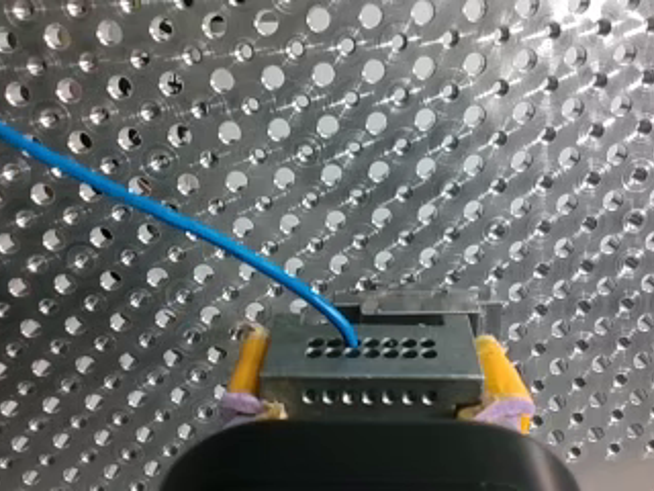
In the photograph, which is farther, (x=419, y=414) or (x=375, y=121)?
(x=375, y=121)

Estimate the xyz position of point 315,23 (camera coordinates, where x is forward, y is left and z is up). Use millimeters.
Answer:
(241, 4, 85)

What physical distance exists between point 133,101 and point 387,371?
0.591ft

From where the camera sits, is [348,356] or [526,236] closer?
[348,356]

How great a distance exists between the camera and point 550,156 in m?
0.255

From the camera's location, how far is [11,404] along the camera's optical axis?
29.9 cm

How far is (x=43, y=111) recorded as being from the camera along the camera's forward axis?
25.4 centimetres

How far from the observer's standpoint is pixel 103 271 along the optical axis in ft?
0.903

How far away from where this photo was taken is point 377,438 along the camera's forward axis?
0.086m

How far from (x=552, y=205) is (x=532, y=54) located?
0.064m

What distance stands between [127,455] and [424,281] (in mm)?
169

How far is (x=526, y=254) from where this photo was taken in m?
0.269

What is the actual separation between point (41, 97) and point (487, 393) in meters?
0.214

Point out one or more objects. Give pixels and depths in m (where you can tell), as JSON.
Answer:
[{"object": "blue cable", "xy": [133, 201]}, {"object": "grey metal connector", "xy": [372, 375], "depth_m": 0.117}]

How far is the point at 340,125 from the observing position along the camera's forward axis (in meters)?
0.253

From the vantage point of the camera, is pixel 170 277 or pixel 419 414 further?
pixel 170 277

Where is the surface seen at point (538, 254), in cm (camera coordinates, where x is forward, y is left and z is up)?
(26.9, -9.4, -0.4)

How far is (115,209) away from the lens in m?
0.266
